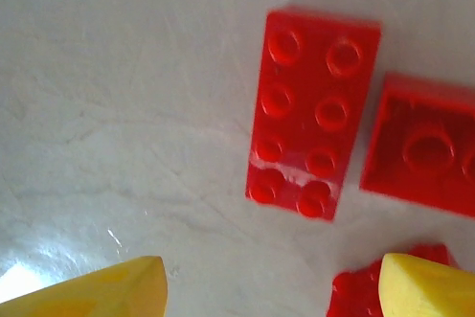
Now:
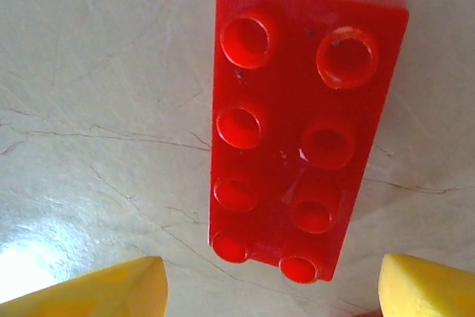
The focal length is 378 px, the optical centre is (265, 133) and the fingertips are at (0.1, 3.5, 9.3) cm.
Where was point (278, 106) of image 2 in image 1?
[301, 89]
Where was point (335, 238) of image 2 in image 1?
[337, 185]
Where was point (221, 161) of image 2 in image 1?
[261, 128]
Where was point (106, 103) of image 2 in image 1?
[170, 97]
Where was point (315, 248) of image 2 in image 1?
[323, 191]
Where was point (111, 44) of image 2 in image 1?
[180, 53]
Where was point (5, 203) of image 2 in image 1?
[72, 181]
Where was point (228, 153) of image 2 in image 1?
[266, 122]
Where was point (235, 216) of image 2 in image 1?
[267, 169]
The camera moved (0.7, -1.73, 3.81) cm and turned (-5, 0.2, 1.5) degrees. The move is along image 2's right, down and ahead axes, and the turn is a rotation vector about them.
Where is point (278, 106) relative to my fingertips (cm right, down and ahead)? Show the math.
Match in image 1: (301, 89)
Lens distortion: small
Corrected for the turn = (301, 89) rotated by (5, -0.2, -1.5) degrees = (299, 54)
Parallax in y = 54 − 106 = -52 px
Pixels from centre = 54 − 133 = -79 px
Depth = (focal length × move down − pixels from centre × move ahead) ÷ parallax = (378 × (-1.73) − (-79) × 3.81) ÷ (-52) = (-653.94 − (-300.99)) ÷ (-52) = -352.95 ÷ (-52) = 6.8 cm
Right of the camera = (x − centre x) × depth ÷ focal length = (278 − 265) × 6.8 ÷ 378 = 0.2 cm
Down from the camera = (y − centre y) × depth ÷ focal length = (106 − 133) × 6.8 ÷ 378 = -0.5 cm
Offset = (right, down, depth) − fingertips = (0.2, -0.5, 6.8) − (0.1, 3.5, 9.3) = (0.1, -4.0, -2.5) cm
Between the fingers? no
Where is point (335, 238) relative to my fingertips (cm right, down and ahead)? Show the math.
Match in image 1: (337, 185)
Lens distortion: small
Corrected for the turn = (337, 185) rotated by (5, -0.2, -1.5) degrees = (336, 150)
Parallax in y = 150 − 238 = -88 px
Pixels from centre = 150 − 133 = 17 px
Depth = (focal length × move down − pixels from centre × move ahead) ÷ parallax = (378 × (-1.73) − 17 × 3.81) ÷ (-88) = (-653.94 − 64.77) ÷ (-88) = -718.71 ÷ (-88) = 8.2 cm
Right of the camera = (x − centre x) × depth ÷ focal length = (335 − 265) × 8.2 ÷ 378 = 1.5 cm
Down from the camera = (y − centre y) × depth ÷ focal length = (238 − 133) × 8.2 ÷ 378 = 2.3 cm
Offset = (right, down, depth) − fingertips = (1.5, 2.3, 8.2) − (0.1, 3.5, 9.3) = (1.4, -1.2, -1.1) cm
Between the fingers? maybe
